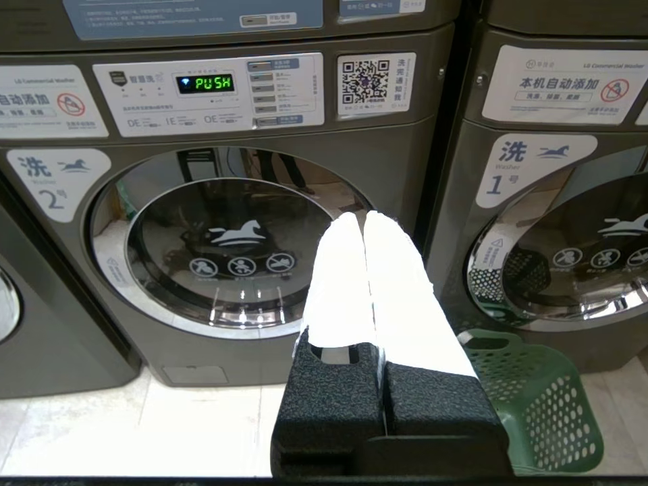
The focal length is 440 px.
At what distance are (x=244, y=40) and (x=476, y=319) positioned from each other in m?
0.792

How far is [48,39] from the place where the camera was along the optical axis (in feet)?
1.669

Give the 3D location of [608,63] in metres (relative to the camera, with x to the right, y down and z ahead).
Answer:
(0.356, -0.226, 0.550)

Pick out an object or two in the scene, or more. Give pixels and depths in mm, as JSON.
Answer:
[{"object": "basket", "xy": [540, 397], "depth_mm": 1106}]

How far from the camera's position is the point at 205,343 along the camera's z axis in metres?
1.069

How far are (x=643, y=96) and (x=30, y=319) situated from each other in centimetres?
121.0

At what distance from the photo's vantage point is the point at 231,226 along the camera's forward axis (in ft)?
2.616

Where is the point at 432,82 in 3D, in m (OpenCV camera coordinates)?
(0.148, -0.222, 0.608)

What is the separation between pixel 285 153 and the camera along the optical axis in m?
0.659

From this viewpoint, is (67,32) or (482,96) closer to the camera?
(67,32)

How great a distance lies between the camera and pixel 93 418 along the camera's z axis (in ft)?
4.080

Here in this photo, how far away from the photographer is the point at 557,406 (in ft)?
3.381

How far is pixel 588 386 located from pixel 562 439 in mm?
362

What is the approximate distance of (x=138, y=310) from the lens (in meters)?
0.952

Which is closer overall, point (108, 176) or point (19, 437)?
point (108, 176)

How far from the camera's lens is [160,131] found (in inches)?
24.13

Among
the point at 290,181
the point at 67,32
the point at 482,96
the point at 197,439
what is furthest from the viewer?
the point at 197,439

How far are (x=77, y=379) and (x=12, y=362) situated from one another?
166 millimetres
